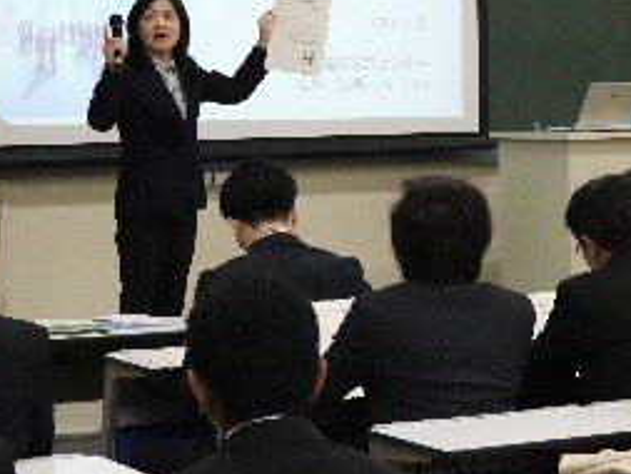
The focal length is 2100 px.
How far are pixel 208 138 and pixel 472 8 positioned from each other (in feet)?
4.50

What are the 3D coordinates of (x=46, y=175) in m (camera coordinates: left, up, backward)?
(1.05, 0.24, -8.25)

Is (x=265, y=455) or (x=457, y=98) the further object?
(x=457, y=98)

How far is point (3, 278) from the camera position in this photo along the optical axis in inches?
323

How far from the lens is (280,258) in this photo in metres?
5.18

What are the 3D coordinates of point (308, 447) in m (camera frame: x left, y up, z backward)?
(0.01, -0.27, -2.69)

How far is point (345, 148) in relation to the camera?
868cm

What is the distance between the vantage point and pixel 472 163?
9.12 m

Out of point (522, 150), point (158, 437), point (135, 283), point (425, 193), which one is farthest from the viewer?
point (522, 150)

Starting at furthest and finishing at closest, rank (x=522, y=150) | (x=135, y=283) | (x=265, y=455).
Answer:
(x=522, y=150)
(x=135, y=283)
(x=265, y=455)

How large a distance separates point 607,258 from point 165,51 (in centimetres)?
287

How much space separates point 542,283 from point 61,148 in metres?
2.04

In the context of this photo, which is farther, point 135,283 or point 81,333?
point 135,283

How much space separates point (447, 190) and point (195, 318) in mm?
1772

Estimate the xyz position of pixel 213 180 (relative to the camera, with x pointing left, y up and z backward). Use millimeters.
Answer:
(411, 226, -8463)

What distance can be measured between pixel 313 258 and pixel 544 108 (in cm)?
426

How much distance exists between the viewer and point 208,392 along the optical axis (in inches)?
108

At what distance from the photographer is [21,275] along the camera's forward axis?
825 cm

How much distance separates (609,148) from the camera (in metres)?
8.43

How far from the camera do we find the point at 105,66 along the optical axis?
24.1 ft

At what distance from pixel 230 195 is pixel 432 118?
3.64 metres

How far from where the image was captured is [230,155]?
333 inches

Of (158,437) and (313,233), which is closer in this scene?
(158,437)
